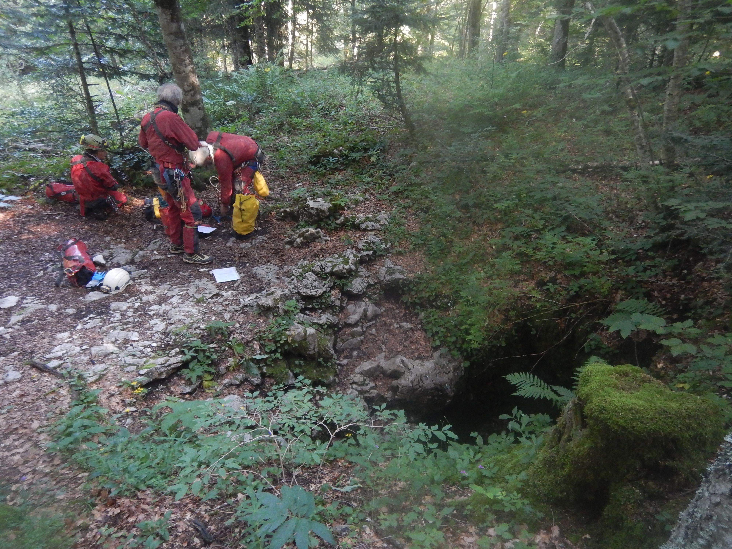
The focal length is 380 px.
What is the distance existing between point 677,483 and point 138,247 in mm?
6933

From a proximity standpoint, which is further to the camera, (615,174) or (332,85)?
(332,85)

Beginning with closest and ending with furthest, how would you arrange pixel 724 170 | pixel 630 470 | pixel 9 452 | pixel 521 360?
pixel 630 470
pixel 9 452
pixel 724 170
pixel 521 360

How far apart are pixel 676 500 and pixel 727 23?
15.1ft

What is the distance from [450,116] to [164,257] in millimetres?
6842

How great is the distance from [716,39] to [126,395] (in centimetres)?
756

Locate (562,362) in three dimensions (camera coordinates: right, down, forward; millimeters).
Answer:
(2758, 1236, 5336)

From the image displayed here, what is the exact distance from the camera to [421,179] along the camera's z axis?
7.65 m

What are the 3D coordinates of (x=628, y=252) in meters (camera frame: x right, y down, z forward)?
(3.56, -0.30, 5.16)

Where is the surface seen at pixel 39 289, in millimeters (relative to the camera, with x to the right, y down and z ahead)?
(-4312, 204, 5020)

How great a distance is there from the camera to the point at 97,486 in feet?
8.65

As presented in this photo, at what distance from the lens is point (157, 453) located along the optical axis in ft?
9.30

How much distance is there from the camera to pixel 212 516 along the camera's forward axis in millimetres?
2631

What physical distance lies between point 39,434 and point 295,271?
342 cm

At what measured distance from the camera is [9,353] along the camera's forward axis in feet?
12.9

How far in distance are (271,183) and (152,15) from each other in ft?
15.8

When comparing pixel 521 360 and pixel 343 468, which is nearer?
pixel 343 468

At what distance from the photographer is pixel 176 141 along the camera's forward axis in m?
5.09

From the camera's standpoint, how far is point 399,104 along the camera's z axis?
27.7 feet

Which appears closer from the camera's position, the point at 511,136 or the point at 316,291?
the point at 316,291

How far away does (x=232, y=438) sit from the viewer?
2793 millimetres

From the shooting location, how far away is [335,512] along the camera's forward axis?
2.70m

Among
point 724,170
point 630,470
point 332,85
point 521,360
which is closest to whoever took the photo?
point 630,470
